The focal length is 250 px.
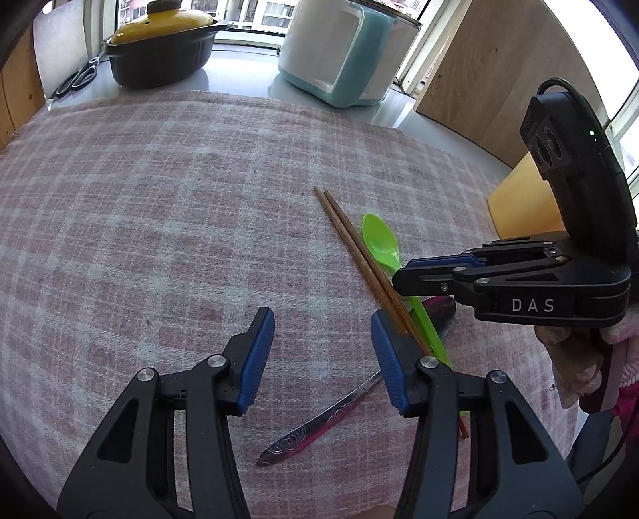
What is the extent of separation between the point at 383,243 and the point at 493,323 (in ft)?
0.455

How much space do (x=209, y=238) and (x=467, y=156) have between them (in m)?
0.414

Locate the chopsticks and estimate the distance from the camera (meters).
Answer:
(352,244), 0.169 meters

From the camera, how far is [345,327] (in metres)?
0.143

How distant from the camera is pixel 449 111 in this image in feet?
1.172

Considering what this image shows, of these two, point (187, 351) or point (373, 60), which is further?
point (373, 60)

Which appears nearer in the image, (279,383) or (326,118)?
(279,383)

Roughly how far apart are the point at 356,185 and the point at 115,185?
20.3cm

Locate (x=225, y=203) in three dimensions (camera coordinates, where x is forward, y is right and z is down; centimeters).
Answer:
(15.8, -6.6, -3.4)

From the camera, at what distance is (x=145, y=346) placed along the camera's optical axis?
0.101 metres

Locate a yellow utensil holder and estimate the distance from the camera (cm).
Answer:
(519, 204), 21.9 cm

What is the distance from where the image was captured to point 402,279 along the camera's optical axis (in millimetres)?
152

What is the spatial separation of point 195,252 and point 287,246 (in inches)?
2.33

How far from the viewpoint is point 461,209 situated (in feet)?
0.813

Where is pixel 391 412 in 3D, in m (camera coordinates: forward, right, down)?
(0.124, 0.044, 0.099)

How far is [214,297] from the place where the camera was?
0.128m

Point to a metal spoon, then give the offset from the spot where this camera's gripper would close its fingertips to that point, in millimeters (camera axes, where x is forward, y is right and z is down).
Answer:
(320, 423), offset (-20, 0, 59)

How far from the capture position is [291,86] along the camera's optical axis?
0.275 meters

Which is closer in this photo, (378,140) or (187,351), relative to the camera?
(187,351)

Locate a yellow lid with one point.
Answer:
[161,25]

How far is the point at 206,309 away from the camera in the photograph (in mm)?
123
